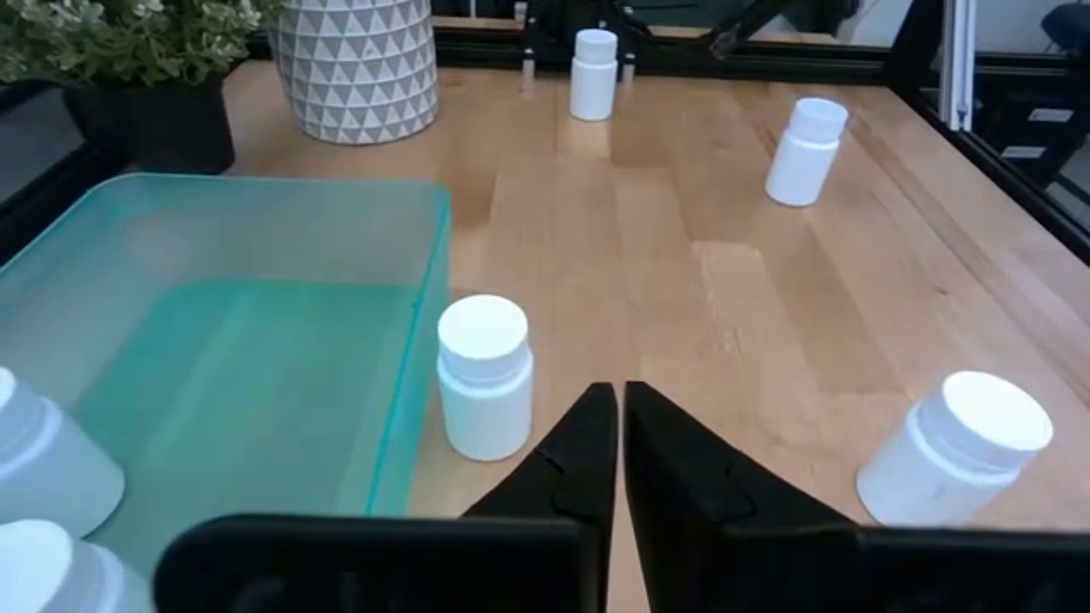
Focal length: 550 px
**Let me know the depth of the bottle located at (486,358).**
approximately 21.6 cm

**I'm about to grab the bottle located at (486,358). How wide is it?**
approximately 3.8 cm

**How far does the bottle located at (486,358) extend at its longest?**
approximately 7.6 cm

